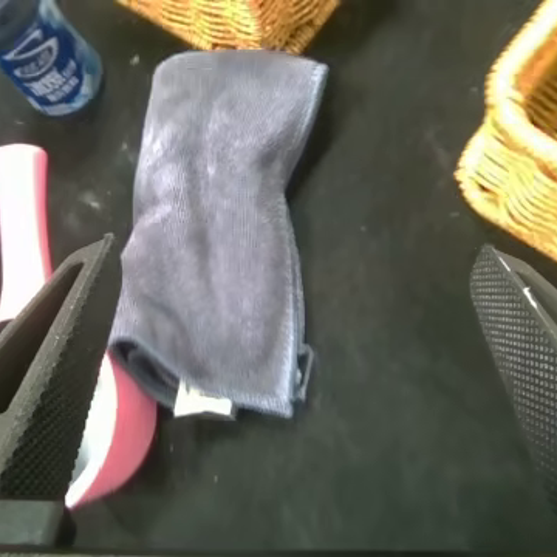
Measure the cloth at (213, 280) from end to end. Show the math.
True span ≈ 17.9 cm
Edges: (207, 414), (225, 49)
Apparent span = √((225 − 207)² + (414 − 49)²) = 365 px
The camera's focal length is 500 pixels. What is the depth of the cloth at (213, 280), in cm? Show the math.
Distance = focal length × true span / apparent span = 500 × 17.9 / 365 = 24.5 cm
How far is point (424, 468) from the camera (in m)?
0.217
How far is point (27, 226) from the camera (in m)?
0.218
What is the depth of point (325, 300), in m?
0.243
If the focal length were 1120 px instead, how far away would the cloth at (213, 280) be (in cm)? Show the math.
Distance = focal length × true span / apparent span = 1120 × 17.9 / 365 = 54.9 cm
